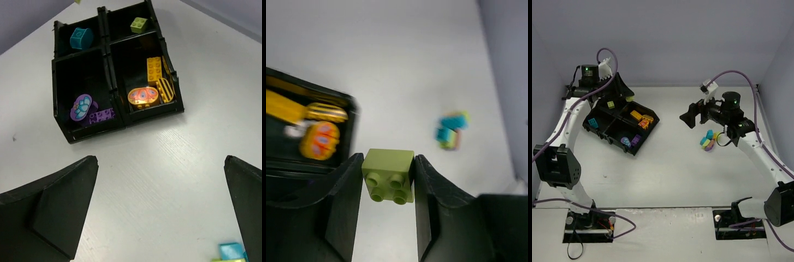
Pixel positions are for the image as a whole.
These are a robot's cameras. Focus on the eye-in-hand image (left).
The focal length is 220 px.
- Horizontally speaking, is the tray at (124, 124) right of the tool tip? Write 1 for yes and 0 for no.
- 0
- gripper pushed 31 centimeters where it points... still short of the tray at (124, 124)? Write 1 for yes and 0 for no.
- 0
